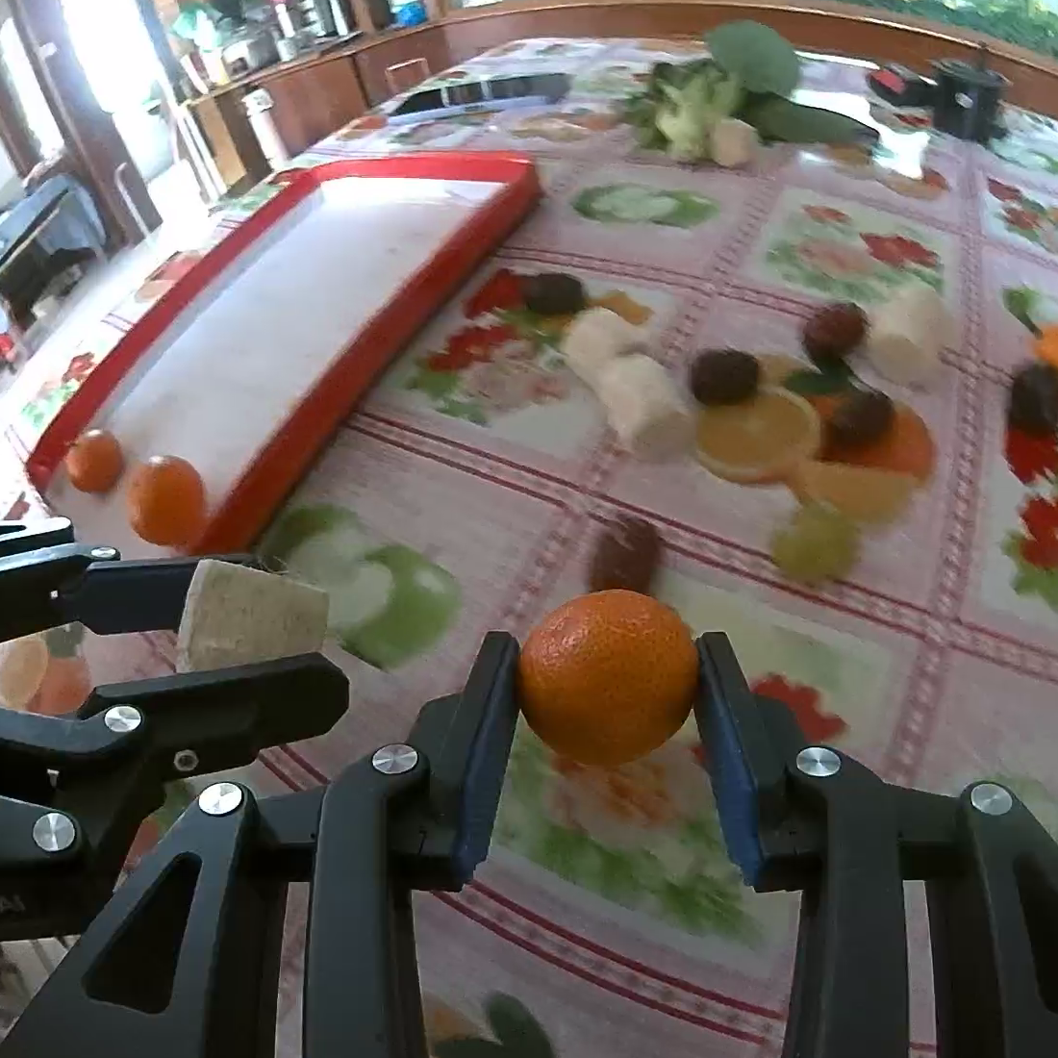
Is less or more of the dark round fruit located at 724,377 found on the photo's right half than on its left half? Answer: more
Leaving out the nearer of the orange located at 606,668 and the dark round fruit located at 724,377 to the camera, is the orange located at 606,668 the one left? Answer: no
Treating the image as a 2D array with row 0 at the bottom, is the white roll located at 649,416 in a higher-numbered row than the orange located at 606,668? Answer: yes
